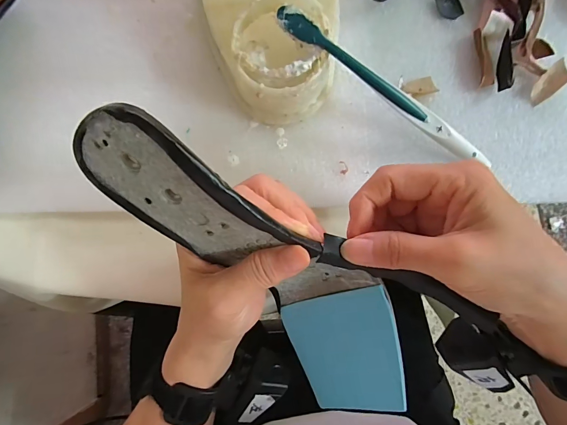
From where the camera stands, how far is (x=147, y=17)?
0.289 metres

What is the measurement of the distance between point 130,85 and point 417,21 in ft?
0.790

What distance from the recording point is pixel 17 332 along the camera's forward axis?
615 millimetres

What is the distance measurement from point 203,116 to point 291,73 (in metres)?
0.083

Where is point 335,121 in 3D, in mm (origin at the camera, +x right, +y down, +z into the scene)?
(41, -72, 277)

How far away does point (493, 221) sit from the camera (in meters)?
0.161

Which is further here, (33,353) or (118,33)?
(33,353)

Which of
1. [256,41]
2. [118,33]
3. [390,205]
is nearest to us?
[390,205]

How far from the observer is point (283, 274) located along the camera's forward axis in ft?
0.557

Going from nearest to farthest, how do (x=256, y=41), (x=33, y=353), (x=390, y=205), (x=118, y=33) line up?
(x=390, y=205) < (x=256, y=41) < (x=118, y=33) < (x=33, y=353)

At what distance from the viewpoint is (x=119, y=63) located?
11.03 inches

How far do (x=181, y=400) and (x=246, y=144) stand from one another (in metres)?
0.194

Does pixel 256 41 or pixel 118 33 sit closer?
pixel 256 41

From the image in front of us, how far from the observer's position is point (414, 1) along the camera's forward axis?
0.291m

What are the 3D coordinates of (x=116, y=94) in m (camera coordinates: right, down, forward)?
(-0.136, -0.095, 0.274)

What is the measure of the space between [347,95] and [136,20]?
18.7 cm

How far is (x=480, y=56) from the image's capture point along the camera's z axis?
282 millimetres

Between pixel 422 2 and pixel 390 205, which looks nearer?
pixel 390 205

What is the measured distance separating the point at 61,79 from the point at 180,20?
4.23 inches

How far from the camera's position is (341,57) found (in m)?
0.236

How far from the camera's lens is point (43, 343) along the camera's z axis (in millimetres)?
674

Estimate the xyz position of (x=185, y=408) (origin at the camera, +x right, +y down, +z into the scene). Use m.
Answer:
(-0.067, 0.134, 0.221)

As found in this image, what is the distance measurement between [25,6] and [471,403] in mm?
1152
